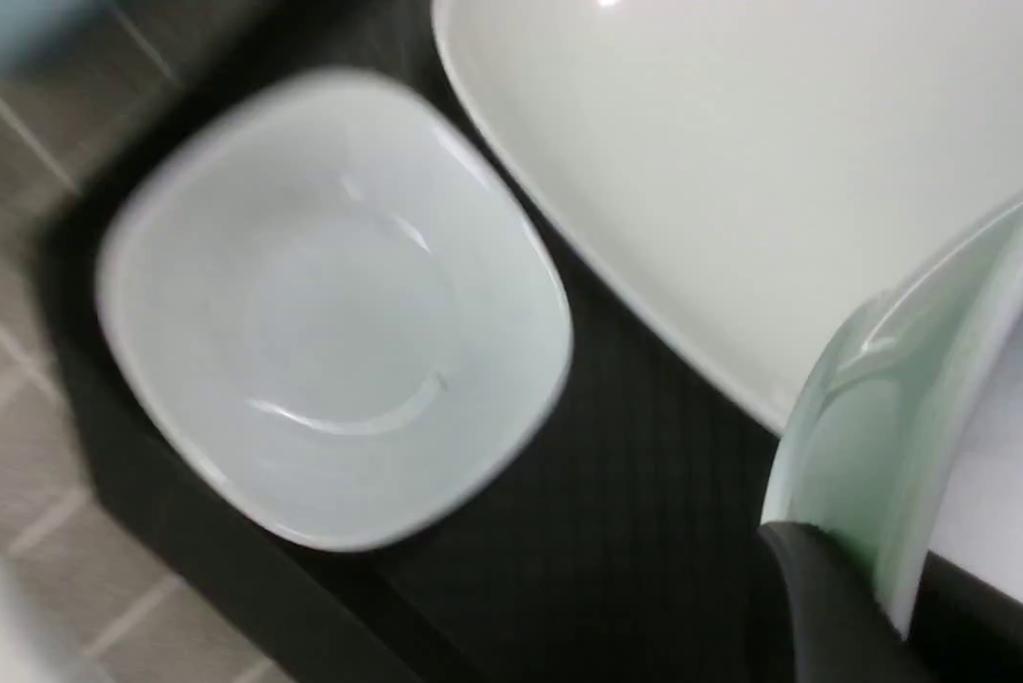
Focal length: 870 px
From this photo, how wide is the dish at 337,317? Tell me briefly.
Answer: The true width of the dish at 337,317 is 125 millimetres.
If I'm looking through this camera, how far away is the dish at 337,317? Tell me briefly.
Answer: The dish at 337,317 sits 279 millimetres from the camera.
